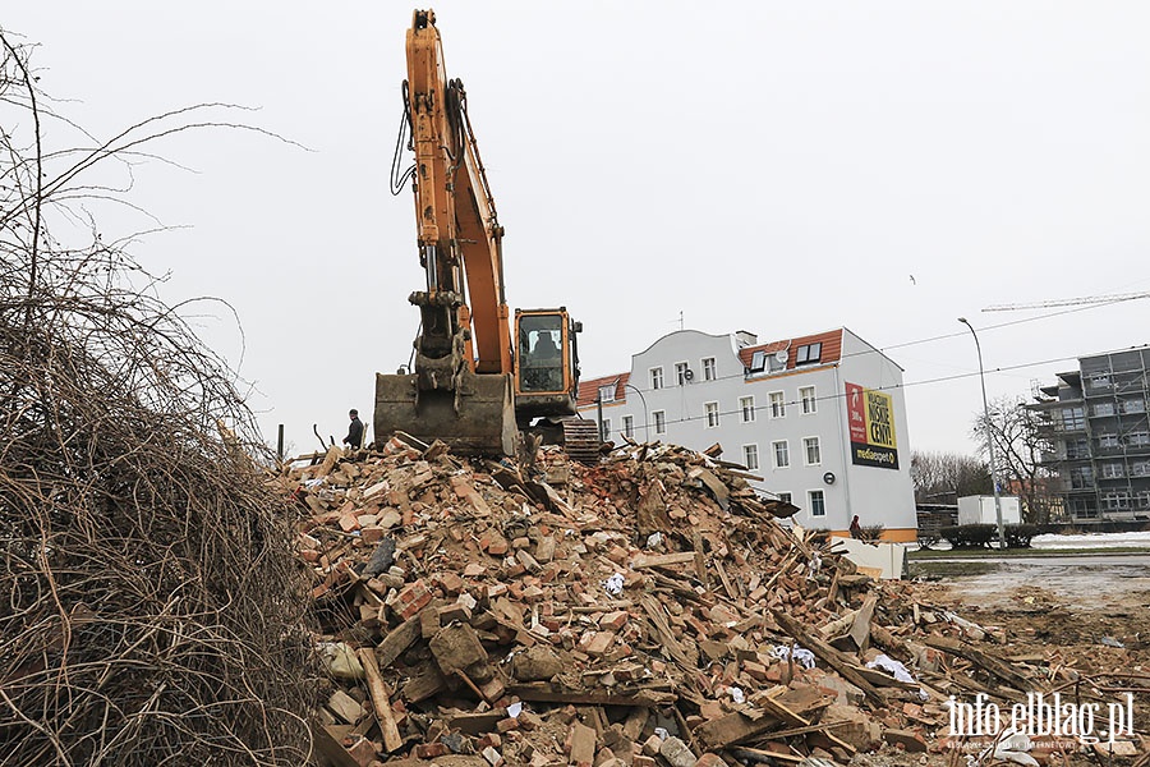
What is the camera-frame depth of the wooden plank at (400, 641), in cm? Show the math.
Opposite edges: (377, 660), (420, 621)
Actual size across the line of sight ~ 36.0 cm
Apparent size = sqrt((420 - 377)**2 + (660 - 621)**2) = 58 px
Focal length ~ 830 px
Depth = focal length * actual size / apparent size = 830 * 36.0 / 58 = 515.2 cm
